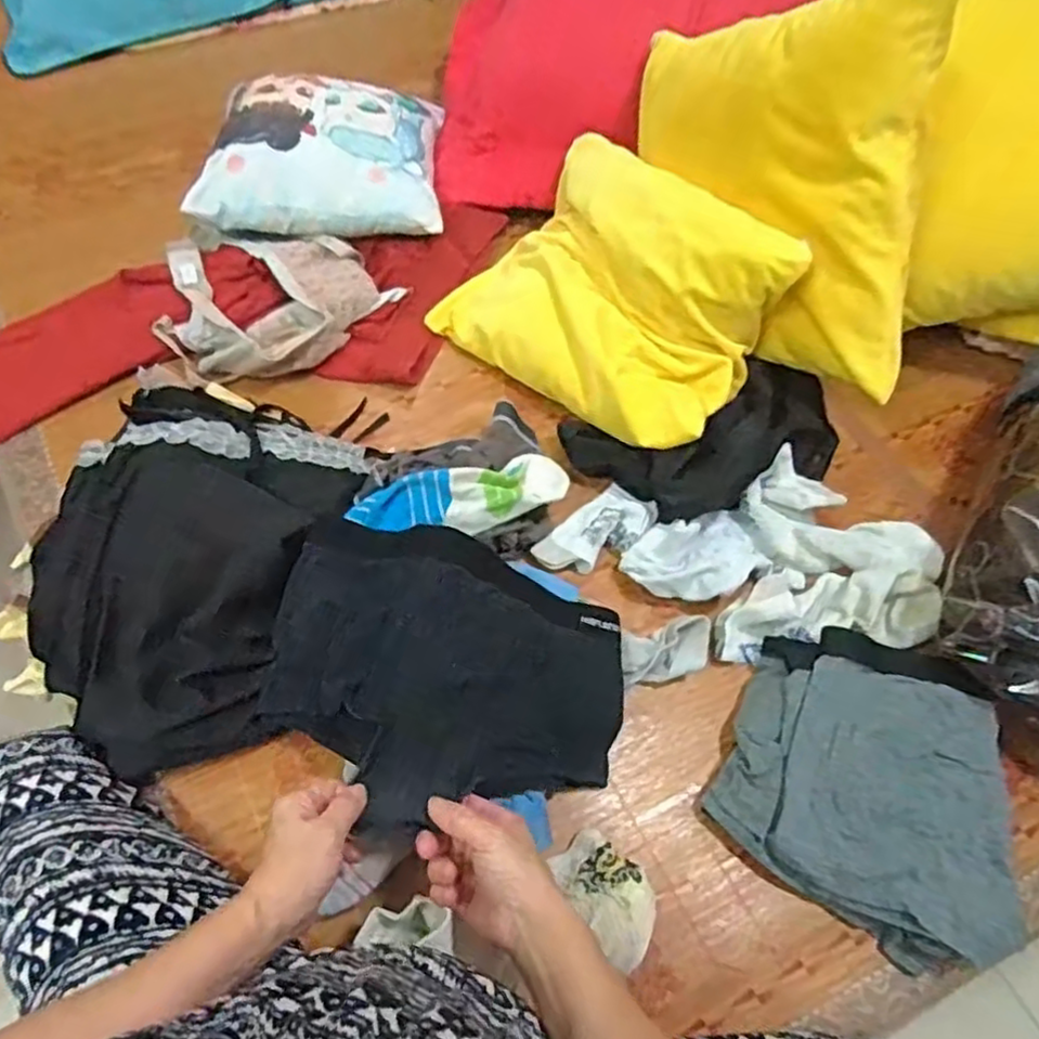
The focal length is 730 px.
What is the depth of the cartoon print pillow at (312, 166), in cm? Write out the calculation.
Edge pixels: (181, 206), (441, 211)
Real size ~ 32.1 cm
Apparent size = sqrt((441 - 181)**2 + (211 - 206)**2) = 260 px
Distance = focal length * real size / apparent size = 730 * 32.1 / 260 = 90.1 cm
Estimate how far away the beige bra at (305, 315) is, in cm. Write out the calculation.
Edge pixels: (154, 323), (384, 307)
Real size ~ 27.4 cm
Apparent size = sqrt((384 - 154)**2 + (323 - 307)**2) = 231 px
Distance = focal length * real size / apparent size = 730 * 27.4 / 231 = 86.6 cm
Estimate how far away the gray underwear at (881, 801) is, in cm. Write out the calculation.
Edge pixels: (905, 652), (905, 974)
Real size ~ 29.0 cm
Apparent size = 974 - 652 = 322 px
Distance = focal length * real size / apparent size = 730 * 29.0 / 322 = 65.7 cm
